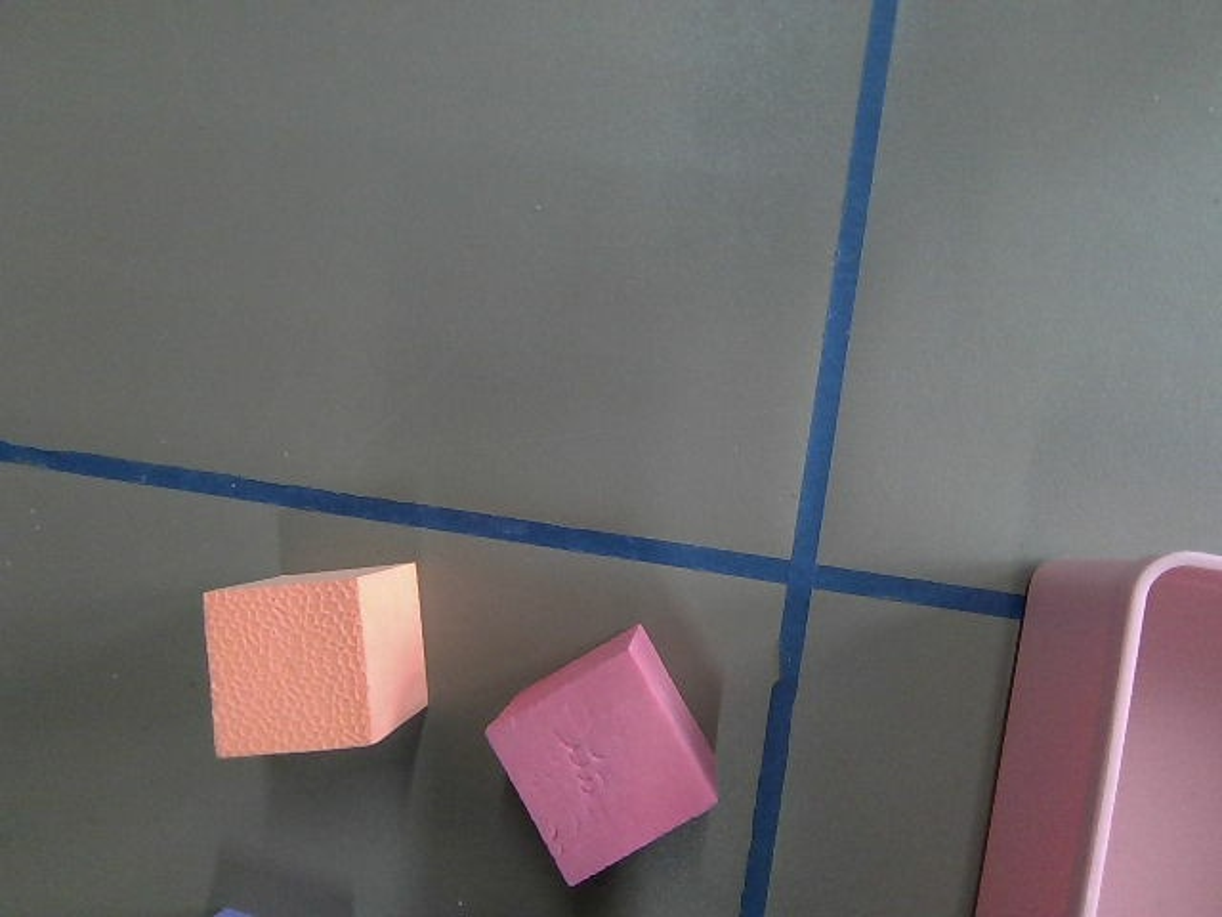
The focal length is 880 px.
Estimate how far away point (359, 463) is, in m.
0.38
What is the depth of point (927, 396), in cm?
35.5
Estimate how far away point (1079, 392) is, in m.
0.35
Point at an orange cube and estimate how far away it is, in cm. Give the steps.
Position in the image: (317, 658)
Edges: (209, 673), (424, 651)
Apparent size = √((424 - 209)² + (673 - 651)²) = 216 px
Physical size ≈ 8.2 cm
Distance from the camera = focal length · physical size / apparent size = 880 · 8.2 / 216 = 33.4 cm
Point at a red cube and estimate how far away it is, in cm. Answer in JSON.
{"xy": [602, 751], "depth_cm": 30.8}
